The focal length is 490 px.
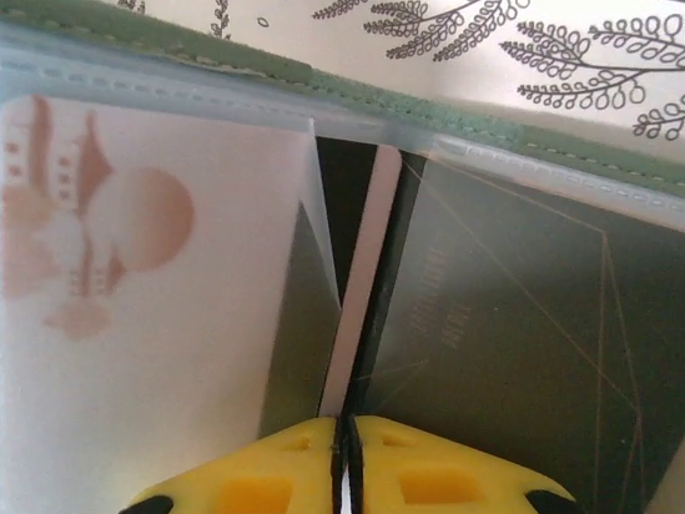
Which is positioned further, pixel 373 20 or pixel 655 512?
pixel 373 20

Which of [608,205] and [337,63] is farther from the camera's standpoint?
[337,63]

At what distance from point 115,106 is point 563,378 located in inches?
2.78

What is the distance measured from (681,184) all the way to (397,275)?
4.5 centimetres

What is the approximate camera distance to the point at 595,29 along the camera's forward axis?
7.3 centimetres

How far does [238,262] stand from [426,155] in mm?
34

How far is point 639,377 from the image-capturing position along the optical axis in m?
0.069

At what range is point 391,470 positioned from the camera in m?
0.069

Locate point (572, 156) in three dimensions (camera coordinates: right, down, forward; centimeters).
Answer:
(3.6, -1.6, 7.6)

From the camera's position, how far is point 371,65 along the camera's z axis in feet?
0.304

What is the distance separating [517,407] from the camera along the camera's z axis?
0.077 meters

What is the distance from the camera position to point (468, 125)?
0.081m

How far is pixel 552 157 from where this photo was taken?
0.247 ft

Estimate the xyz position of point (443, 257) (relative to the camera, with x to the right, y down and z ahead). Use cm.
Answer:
(1.7, 0.0, 8.0)

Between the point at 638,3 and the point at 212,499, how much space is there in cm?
9.2

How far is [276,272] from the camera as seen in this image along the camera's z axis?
0.076m

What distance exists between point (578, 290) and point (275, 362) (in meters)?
0.050

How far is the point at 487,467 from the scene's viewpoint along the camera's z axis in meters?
0.069

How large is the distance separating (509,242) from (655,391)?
0.029m

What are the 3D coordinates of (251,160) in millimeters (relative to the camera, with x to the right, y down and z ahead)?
(-12, -13, 65)

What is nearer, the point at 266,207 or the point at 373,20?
the point at 266,207
